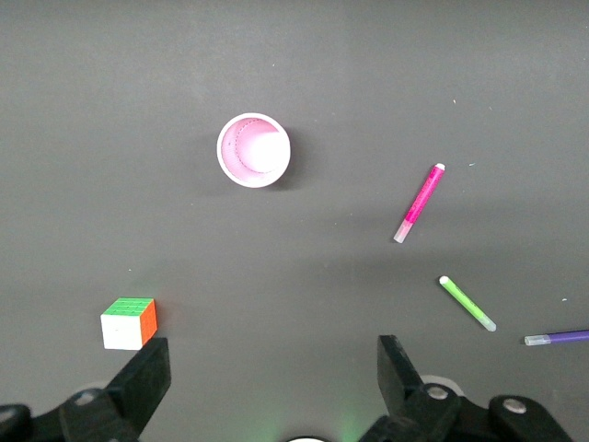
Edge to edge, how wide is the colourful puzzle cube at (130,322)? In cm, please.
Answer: 8.5 cm.
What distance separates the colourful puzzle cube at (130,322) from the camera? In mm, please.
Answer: 548 mm.
